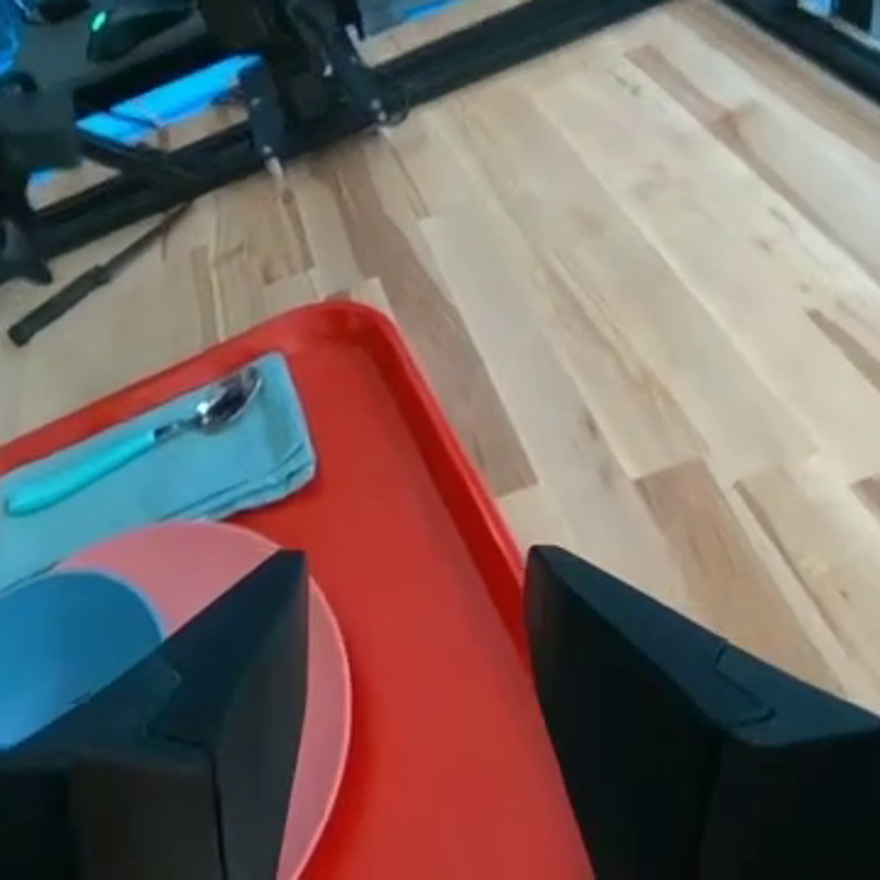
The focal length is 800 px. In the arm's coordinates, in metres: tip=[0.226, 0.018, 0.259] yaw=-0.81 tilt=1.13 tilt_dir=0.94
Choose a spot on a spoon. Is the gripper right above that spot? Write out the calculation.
Spoon: pixel (223, 404)
Where the gripper would land: below the picture
Gap right in the picture ≈ -0.190 m
Gap up in the picture ≈ 0.326 m
Picture right, in the arm's axes = (cos(yaw), sin(yaw)) = (cos(-0.81), sin(-0.81)) = (0.689, -0.724)
Picture up, in the arm's axes = (-sin(yaw), cos(yaw)) = (0.724, 0.689)
Move = gap right × picture right + gap up × picture up = -0.190 × (0.689, -0.724) + 0.326 × (0.724, 0.689) = (0.105, 0.362) m
New position = tip + move = (0.226, 0.018) + (0.105, 0.362) = (0.331, 0.380) m
Distance to move = √(0.105² + 0.362²) = 0.377 m
Lined up (within 0.02 m)? 0.377 ≥ 0.02, so no
